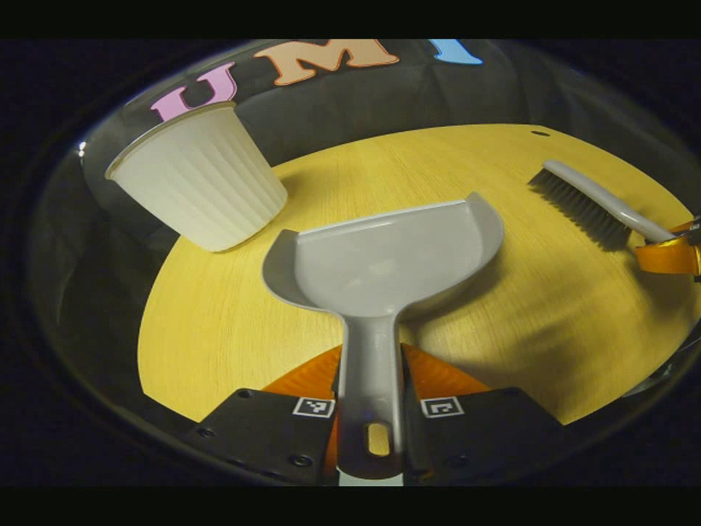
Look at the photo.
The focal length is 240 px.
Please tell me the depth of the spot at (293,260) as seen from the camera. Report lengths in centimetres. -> 22 cm.
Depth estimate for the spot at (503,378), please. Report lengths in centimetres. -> 10 cm.
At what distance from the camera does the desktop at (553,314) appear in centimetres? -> 11 cm.
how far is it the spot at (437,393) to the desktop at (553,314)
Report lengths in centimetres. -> 11 cm.
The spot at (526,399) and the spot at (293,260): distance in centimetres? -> 21 cm.
